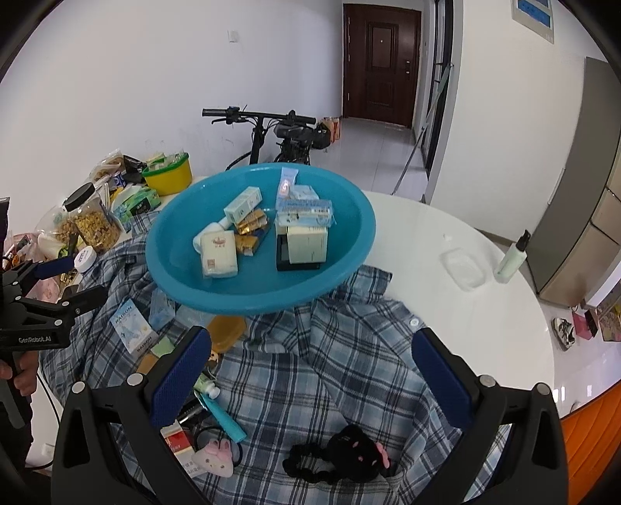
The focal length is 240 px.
the depth at the point at <330, 270> in cm?

24.1 cm

how far away is the point at <217, 185> from the camera in this shot
Use cm.

40.7 cm

Can you tell how far the point at <375, 184> is from the camera in cm?

204.2 cm

please estimate depth for the point at <368, 263>
Use cm.

37.4 cm

Between the point at <435, 443> and the point at <460, 309>, how much farther out is the latter in cm?

12.8 cm

What's the camera depth reading for the point at <441, 154> in cm?

134.4 cm

